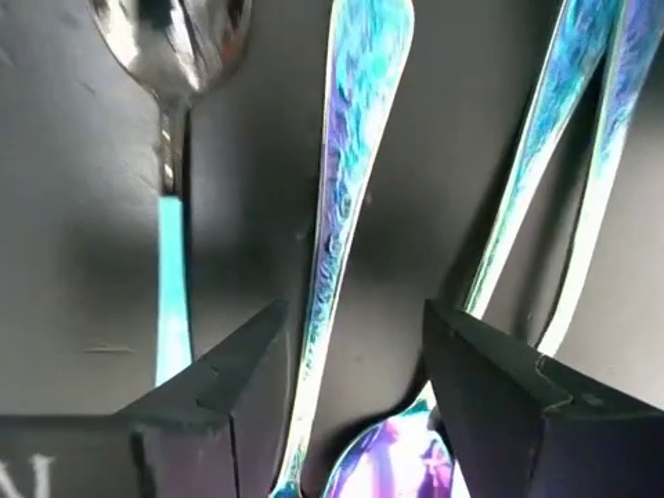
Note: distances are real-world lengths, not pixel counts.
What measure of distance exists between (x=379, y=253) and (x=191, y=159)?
58mm

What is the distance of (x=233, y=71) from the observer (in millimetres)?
112

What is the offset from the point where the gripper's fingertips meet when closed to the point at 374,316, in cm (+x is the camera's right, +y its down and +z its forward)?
(0.4, 0.2, 2.5)

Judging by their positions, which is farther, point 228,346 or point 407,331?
point 407,331

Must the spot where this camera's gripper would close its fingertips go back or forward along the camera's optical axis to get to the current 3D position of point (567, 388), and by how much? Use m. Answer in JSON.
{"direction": "back", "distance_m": 0.045}

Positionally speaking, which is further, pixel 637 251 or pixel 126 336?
pixel 637 251

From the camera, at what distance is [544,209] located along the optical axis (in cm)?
13.7

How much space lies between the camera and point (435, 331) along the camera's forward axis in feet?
0.324

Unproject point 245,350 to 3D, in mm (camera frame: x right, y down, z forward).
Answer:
(-15, 17, 76)

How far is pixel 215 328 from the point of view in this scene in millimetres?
127

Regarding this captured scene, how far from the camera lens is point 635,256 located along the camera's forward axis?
0.481 feet

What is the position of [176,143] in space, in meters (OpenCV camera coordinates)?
(-0.040, -0.027, 0.114)

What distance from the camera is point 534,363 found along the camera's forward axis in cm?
7.3

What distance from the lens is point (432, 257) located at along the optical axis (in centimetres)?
13.4

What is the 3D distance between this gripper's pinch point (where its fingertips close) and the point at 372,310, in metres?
0.025

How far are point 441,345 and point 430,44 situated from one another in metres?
0.080

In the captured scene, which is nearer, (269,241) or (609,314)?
(269,241)

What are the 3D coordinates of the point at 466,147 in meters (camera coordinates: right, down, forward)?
(0.038, -0.029, 0.129)

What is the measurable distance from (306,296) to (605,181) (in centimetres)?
9.5

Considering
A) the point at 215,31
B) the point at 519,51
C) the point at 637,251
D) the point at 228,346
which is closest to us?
the point at 228,346

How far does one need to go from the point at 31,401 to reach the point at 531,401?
0.423 ft

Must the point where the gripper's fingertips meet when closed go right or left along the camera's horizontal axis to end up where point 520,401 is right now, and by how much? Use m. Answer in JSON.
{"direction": "right", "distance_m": 0.019}

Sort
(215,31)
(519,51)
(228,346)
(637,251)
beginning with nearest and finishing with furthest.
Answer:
(228,346) < (215,31) < (519,51) < (637,251)

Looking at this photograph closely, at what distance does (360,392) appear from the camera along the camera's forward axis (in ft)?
0.454

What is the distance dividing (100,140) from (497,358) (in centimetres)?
10.3

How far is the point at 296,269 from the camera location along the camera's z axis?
128mm

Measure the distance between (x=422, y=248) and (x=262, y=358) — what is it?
0.239ft
